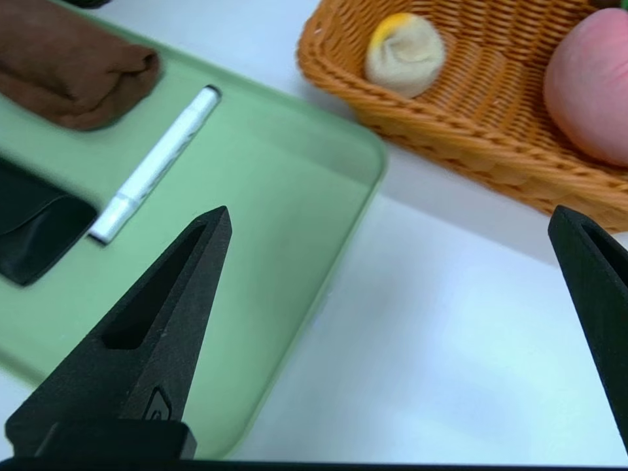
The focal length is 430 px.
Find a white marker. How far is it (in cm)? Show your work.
Location: (184, 128)
Edges: (97, 239), (214, 88)
Apparent size = √((214 − 97)² + (239 − 88)²) = 191 px
Physical size ≈ 14.6 cm
Distance from the camera = focal length × physical size ÷ apparent size = 430 × 14.6 ÷ 191 = 32.9 cm
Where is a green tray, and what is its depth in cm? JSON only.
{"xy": [283, 162], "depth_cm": 33.5}
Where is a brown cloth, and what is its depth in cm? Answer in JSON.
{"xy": [65, 67], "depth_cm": 29.5}
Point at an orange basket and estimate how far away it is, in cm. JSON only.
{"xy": [501, 156], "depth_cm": 24.6}
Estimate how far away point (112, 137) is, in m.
0.338
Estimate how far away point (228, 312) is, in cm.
28.9
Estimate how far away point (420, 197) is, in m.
0.331
